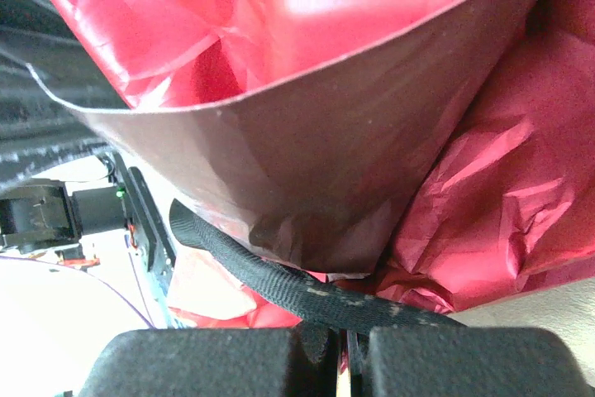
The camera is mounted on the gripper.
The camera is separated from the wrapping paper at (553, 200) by 8 cm.
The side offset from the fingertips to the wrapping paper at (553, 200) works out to 5 cm right.
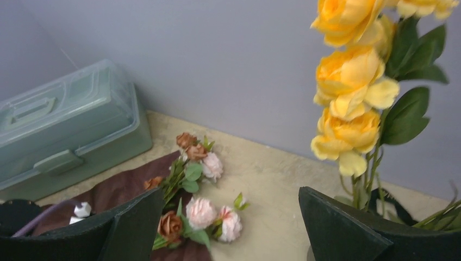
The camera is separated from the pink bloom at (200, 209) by 47 cm.
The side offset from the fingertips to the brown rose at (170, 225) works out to 12 cm left.
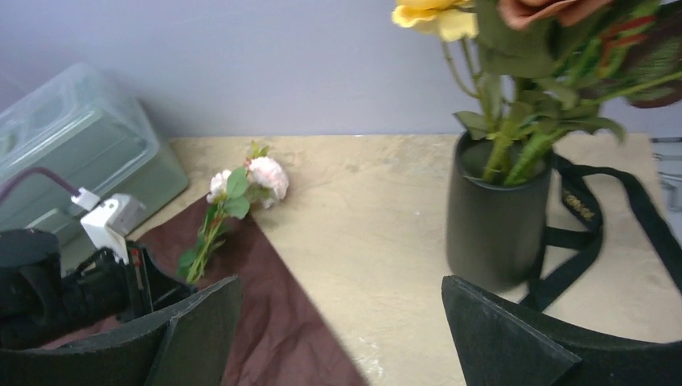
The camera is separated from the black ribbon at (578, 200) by 42 cm.
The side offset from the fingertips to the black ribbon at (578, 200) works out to 28 cm right.
